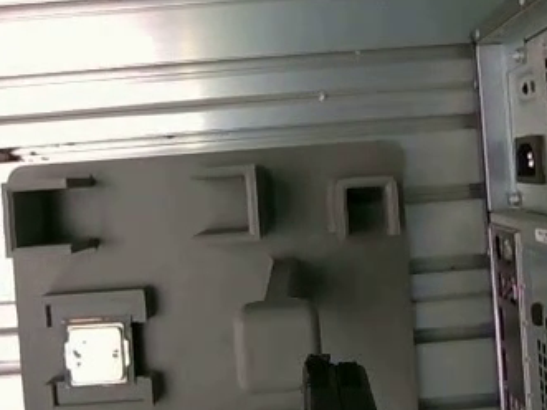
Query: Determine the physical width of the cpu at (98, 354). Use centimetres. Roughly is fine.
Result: My estimate is 4 centimetres.
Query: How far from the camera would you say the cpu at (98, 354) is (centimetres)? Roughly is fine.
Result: About 35 centimetres.
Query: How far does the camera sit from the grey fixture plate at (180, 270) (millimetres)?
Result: 362 millimetres.
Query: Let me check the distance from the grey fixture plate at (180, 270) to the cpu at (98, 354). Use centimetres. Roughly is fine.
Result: About 6 centimetres apart.
